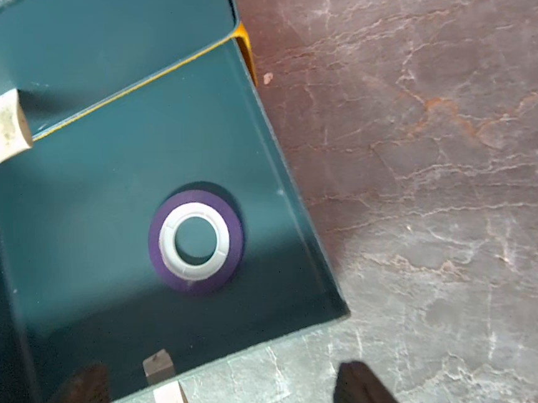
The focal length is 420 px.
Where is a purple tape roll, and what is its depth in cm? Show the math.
Position in the image: (195, 203)
Opposite edges: (149, 241), (243, 241)
Span in the image = 243 - 149 = 94 px
Actual span: about 5.4 cm
Depth = focal length * actual span / span in the image = 420 * 5.4 / 94 = 24.1 cm
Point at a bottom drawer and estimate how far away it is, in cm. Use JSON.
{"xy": [50, 294], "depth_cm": 25.3}
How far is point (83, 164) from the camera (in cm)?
26.4
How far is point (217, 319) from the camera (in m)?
0.233
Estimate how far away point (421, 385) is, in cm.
21.0
